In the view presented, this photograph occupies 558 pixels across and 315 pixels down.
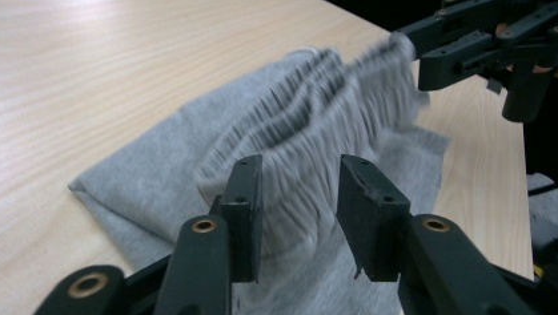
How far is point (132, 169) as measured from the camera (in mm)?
182

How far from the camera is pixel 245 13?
411mm

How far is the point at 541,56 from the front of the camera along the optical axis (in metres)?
0.163

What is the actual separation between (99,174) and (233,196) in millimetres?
138

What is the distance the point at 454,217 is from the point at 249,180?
0.221 metres

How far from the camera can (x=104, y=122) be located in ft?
0.691

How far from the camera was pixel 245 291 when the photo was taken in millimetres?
132

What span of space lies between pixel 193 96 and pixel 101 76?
7.7cm

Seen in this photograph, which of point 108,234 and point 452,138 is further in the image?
point 452,138

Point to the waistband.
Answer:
[298, 141]

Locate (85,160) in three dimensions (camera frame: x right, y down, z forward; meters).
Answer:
(-0.125, 0.002, 0.186)

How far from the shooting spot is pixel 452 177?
0.891 feet

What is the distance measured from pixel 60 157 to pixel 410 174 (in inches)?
10.45

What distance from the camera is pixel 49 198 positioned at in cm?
16.3

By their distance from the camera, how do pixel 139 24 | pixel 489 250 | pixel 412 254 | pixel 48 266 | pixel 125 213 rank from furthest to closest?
pixel 139 24, pixel 489 250, pixel 125 213, pixel 48 266, pixel 412 254

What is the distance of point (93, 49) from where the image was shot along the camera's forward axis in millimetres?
266

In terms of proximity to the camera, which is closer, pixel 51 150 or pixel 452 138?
pixel 51 150

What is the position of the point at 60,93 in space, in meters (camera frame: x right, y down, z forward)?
(-0.167, -0.049, 0.219)
